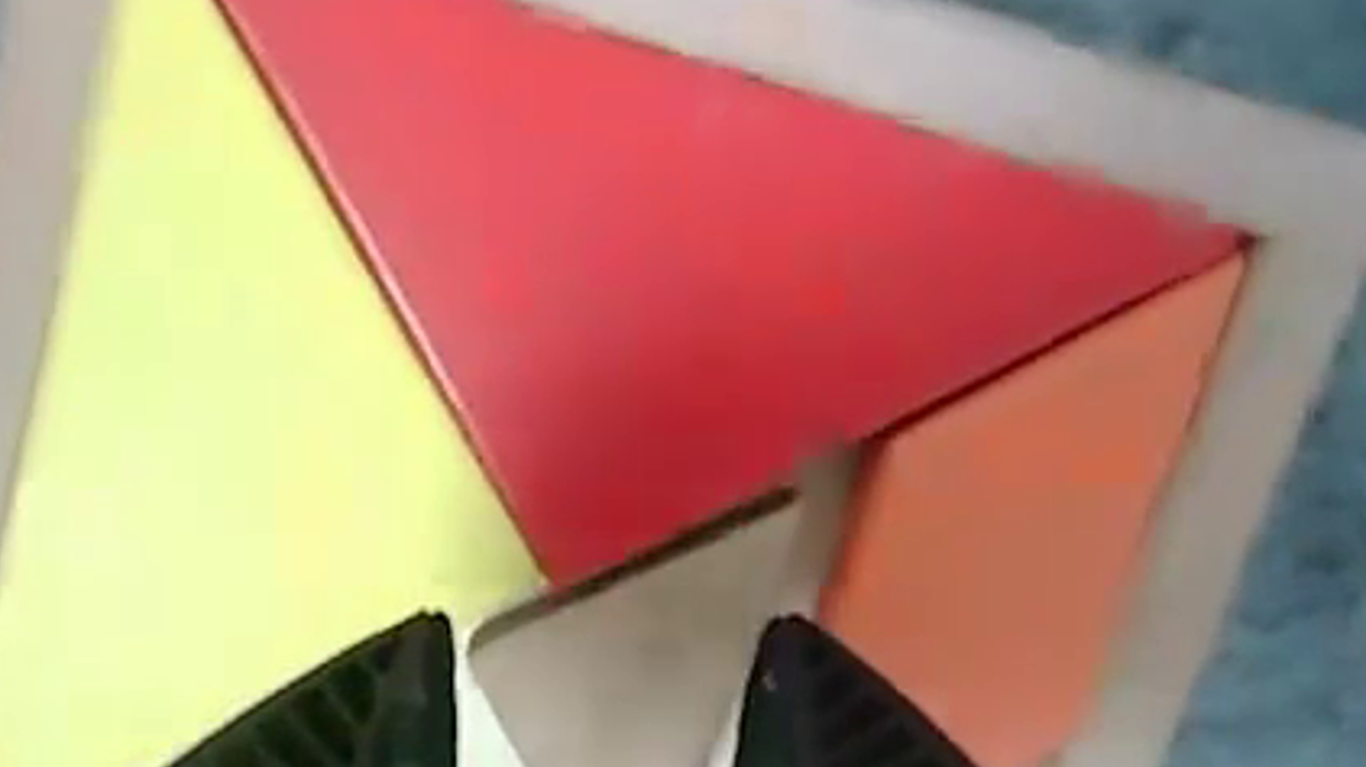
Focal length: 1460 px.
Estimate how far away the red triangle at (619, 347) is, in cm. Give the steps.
Actual size ~ 4.8 cm
Edges: (549, 573), (707, 66)
Size in the image = sqrt((707 - 549)**2 + (573 - 66)**2) = 531 px
Distance = focal length * actual size / size in the image = 1460 * 4.8 / 531 = 13.2 cm
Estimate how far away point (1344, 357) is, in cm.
14.1
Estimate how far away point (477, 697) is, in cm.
14.9
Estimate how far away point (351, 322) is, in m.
0.134
